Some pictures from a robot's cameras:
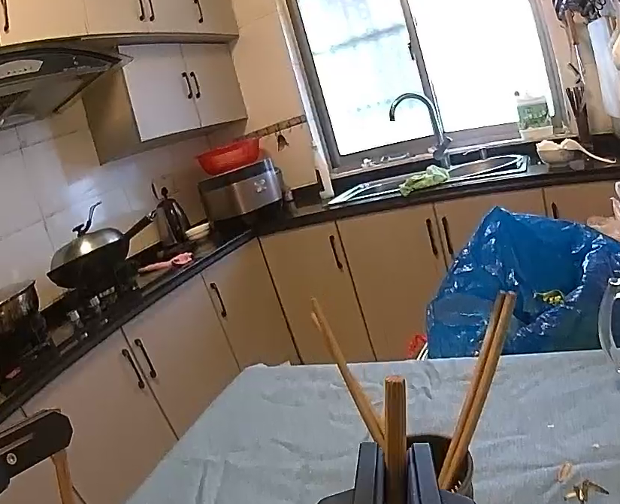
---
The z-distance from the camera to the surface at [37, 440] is 0.17 meters.
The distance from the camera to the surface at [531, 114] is 1.73 meters.
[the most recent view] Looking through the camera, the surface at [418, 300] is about 1.63 meters away.
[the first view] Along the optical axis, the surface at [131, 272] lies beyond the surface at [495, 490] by 1.22 meters.
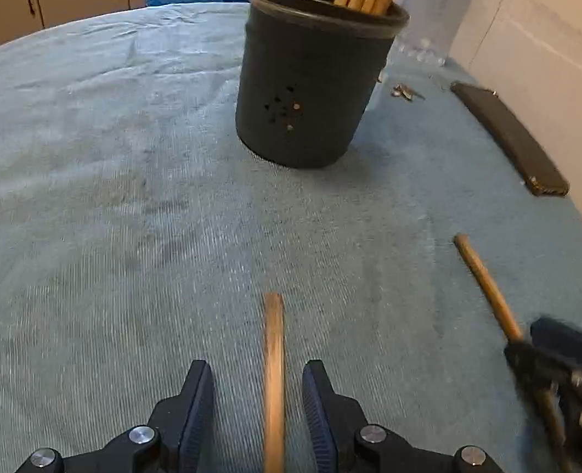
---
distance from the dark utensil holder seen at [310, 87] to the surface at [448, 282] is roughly 0.12 meters
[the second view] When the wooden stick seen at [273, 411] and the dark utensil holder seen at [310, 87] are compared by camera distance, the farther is the dark utensil holder.
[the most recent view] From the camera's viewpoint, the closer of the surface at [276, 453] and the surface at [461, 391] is the surface at [276, 453].
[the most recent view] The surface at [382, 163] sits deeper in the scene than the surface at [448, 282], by 0.04 meters.
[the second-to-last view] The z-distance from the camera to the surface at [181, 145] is 2.24 meters.
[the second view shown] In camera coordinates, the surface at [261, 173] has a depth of 0.19 meters.
